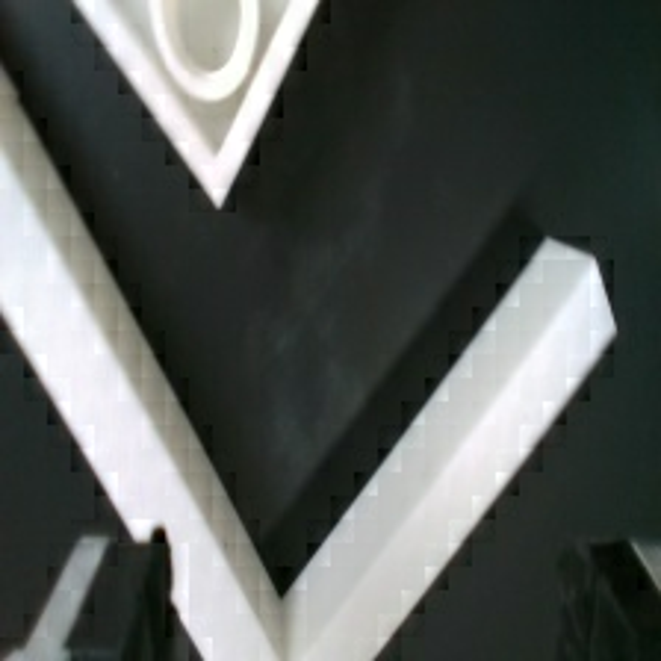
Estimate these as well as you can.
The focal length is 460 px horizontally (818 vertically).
(1) Depth check: which is nearer the camera, pixel <255, 479> or pixel <7, 66>?
Options: pixel <7, 66> | pixel <255, 479>
Solution: pixel <7, 66>
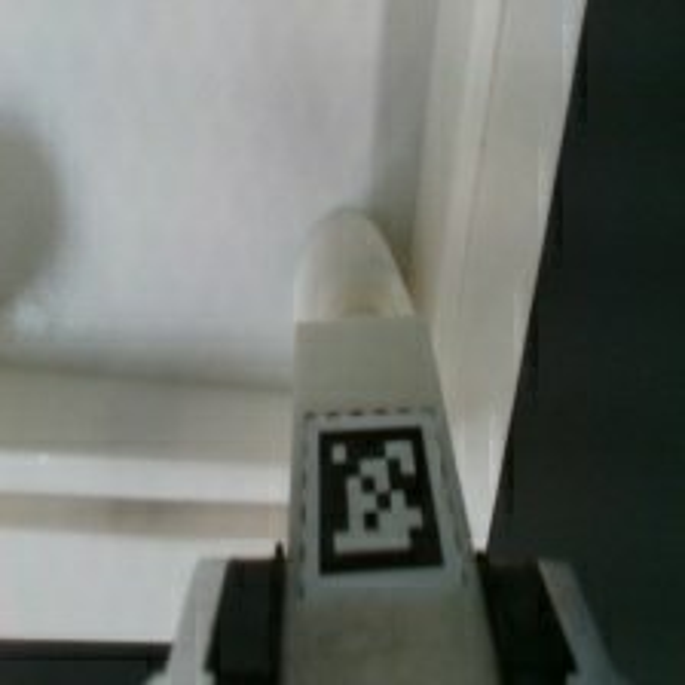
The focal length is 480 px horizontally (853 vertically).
(2) Depth check: which is nearer the camera, pixel <68, 356> or pixel <545, 325>?
Options: pixel <68, 356> | pixel <545, 325>
Solution: pixel <68, 356>
